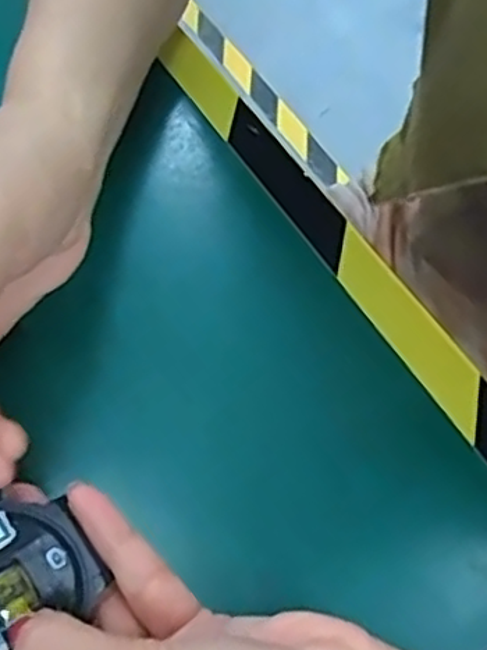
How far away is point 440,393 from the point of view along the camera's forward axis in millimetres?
286

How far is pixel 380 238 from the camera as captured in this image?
1.612 ft

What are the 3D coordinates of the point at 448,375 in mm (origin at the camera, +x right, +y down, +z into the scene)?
(69, 18, 288)

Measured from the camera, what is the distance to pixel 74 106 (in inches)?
9.95

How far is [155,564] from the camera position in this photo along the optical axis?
0.218 meters

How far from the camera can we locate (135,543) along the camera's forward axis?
21.8cm

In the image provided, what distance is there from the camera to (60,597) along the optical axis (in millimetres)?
216

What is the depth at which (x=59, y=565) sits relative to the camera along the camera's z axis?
0.713 feet

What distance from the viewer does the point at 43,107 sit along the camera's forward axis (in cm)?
24.4

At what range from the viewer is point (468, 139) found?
320mm
